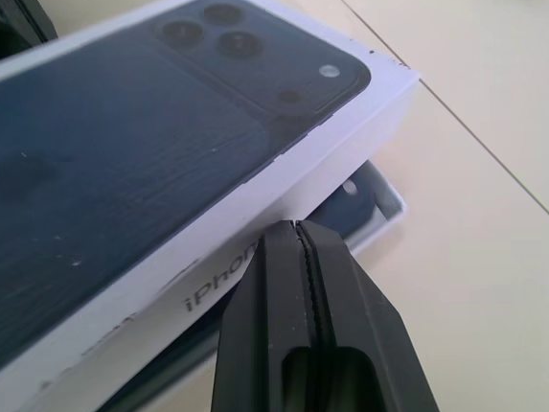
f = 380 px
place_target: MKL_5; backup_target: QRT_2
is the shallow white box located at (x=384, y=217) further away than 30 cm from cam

no

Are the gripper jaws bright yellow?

No, they're black.

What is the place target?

MKL_5

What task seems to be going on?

The gripper seems to be opening or closing a phone box.

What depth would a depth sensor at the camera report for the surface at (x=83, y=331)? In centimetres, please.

7.0

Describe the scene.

A white iPhone box with a dark phone pictured on its lid is tilted over a shallow white tray on a pale surface. Part of a dark blue phone shows in the tray beneath it. Black gripper jaws reach in from the bottom of the view.

